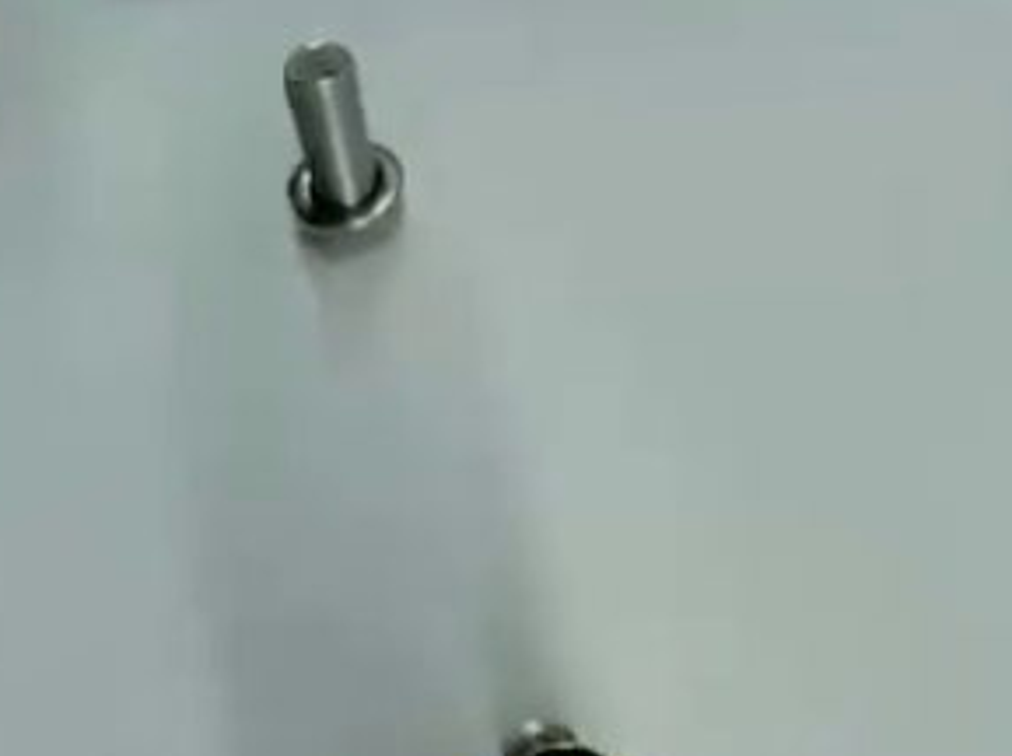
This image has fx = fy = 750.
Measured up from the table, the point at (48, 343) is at 0.0 centimetres.
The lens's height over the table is 19.1 centimetres.
